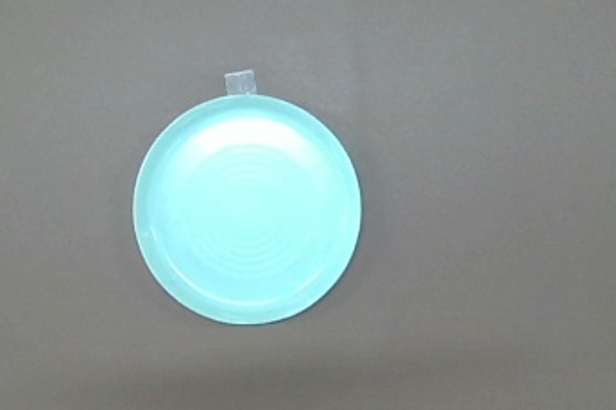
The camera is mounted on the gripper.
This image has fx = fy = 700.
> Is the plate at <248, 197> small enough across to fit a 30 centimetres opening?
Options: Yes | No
Yes
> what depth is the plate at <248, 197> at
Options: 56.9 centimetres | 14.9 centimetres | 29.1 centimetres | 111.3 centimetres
56.9 centimetres
